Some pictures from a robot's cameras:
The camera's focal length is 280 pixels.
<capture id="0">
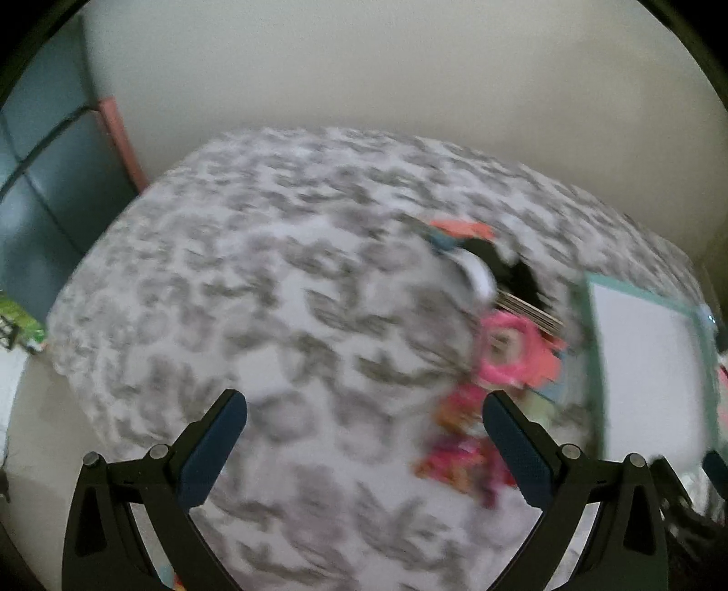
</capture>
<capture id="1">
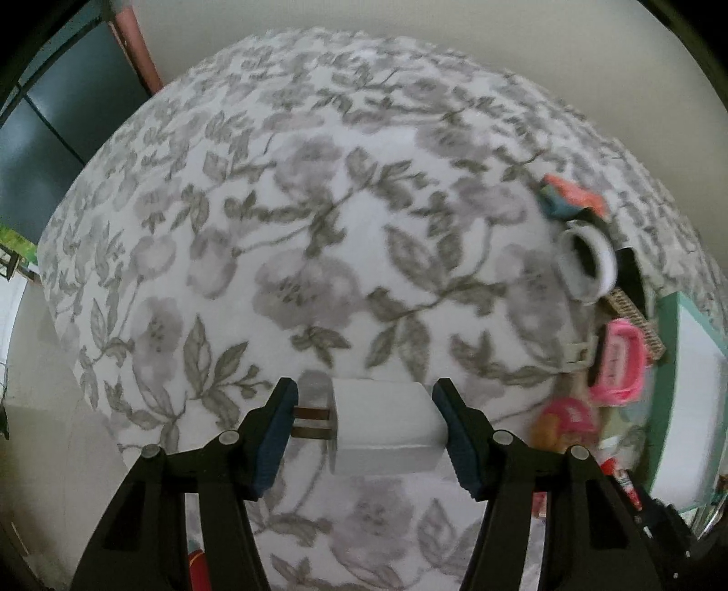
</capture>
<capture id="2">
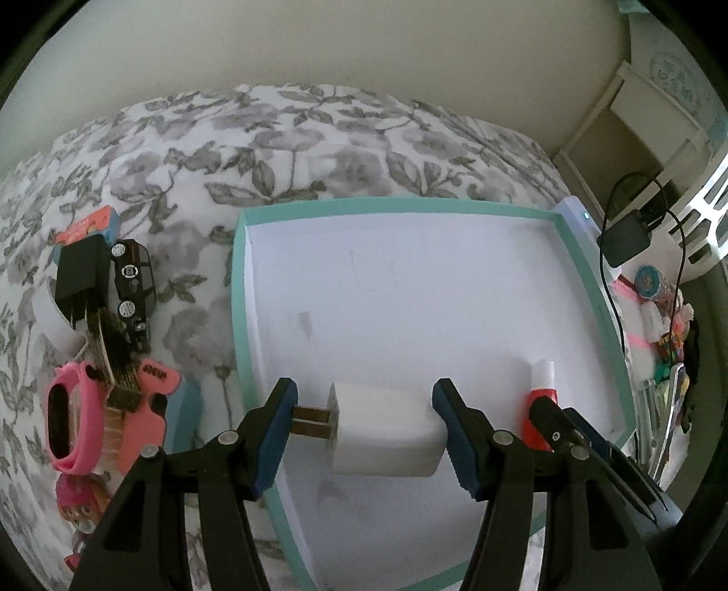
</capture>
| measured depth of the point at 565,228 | 222 millimeters. |
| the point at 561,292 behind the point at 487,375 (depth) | 47 millimeters. |
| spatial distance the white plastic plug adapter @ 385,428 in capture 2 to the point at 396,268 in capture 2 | 119 millimeters. |
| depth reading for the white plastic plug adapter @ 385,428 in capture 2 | 88 millimeters. |
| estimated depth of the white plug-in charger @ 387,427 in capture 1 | 91 millimeters. |
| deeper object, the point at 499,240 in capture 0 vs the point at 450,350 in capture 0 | The point at 499,240 in capture 0. |
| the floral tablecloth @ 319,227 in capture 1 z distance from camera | 196 millimeters. |
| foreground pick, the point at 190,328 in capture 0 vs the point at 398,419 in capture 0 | The point at 398,419 in capture 0. |
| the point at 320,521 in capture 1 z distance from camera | 142 millimeters. |
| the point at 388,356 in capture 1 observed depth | 171 millimeters. |
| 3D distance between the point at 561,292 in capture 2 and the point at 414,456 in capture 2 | 223 millimeters. |
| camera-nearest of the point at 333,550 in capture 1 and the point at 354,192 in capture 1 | The point at 333,550 in capture 1. |
